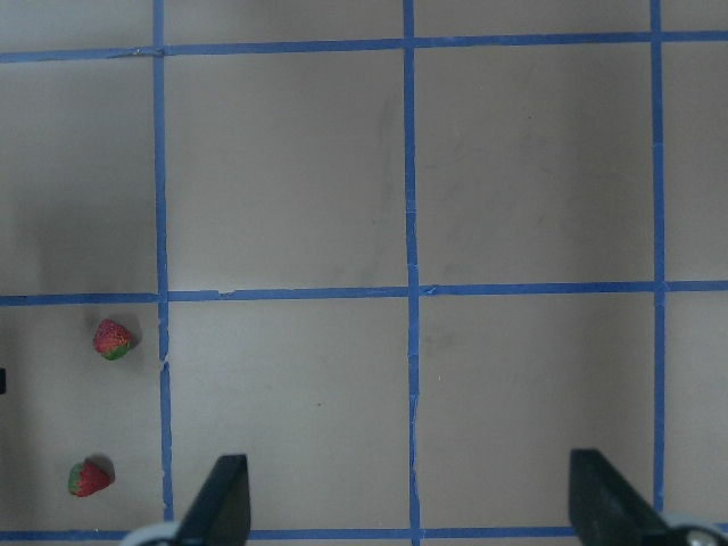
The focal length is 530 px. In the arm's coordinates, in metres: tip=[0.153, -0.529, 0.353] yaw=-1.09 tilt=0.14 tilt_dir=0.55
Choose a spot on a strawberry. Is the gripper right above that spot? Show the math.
Strawberry: pixel (112, 340)
Spot straight below the gripper: (386, 347)
Error right in the image ≈ -0.254 m
Error up in the image ≈ 0.014 m
Image right, in the arm's axes = (cos(yaw), sin(yaw)) = (cos(-1.09), sin(-1.09)) = (0.462, -0.887)
Image up, in the arm's axes = (-sin(yaw), cos(yaw)) = (0.887, 0.462)
Move = error right * image right + error up * image up = -0.254 * (0.462, -0.887) + 0.014 * (0.887, 0.462) = (-0.105, 0.232) m
New position = tip + move = (0.153, -0.529) + (-0.105, 0.232) = (0.048, -0.297) m
Distance to move = sqrt((-0.105)^2 + 0.232^2) = 0.255 m
Lined up (within 0.02 m)? 0.255 >= 0.02, so no
